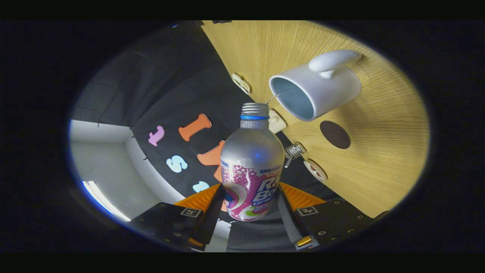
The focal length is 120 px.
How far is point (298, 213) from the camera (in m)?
0.07
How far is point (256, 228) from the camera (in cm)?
95.2
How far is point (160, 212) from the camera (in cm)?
6.2
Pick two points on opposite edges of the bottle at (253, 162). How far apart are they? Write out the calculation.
True span ≈ 5.6 cm
Edge pixels: (221, 162), (283, 162)
Span in the image = 283 − 221 = 62 px
